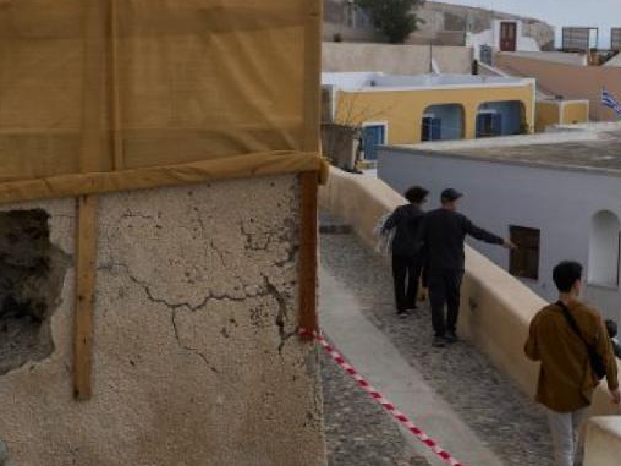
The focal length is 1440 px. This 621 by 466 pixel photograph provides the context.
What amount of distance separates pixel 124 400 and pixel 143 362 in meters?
0.21

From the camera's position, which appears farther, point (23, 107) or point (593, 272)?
point (593, 272)

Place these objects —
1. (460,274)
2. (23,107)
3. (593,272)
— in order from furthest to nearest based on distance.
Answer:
(593,272)
(460,274)
(23,107)

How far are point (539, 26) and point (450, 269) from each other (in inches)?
2736

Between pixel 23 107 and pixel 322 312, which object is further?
pixel 322 312

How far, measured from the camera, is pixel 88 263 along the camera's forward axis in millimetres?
6846

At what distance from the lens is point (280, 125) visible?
287 inches

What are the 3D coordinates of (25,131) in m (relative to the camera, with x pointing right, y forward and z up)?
(-1.31, 6.80, 0.47)

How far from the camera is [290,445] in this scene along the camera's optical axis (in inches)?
290

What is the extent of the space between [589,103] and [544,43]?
23.3 m

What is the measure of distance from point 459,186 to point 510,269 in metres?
2.18

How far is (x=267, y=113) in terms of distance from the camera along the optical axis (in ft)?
23.8

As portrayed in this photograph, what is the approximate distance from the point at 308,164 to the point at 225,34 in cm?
75

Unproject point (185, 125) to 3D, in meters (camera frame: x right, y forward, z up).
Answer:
(-0.60, 7.07, 0.52)

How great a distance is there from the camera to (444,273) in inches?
470

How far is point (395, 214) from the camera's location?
42.1 feet

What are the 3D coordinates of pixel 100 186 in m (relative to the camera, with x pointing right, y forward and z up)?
(-0.98, 6.85, 0.22)

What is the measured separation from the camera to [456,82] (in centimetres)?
4696

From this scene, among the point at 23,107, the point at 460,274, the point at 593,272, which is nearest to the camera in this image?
the point at 23,107

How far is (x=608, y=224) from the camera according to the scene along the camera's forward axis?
29.2 m

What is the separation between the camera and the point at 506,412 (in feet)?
35.4

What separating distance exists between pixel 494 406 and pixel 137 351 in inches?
179

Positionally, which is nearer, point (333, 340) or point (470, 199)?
point (333, 340)
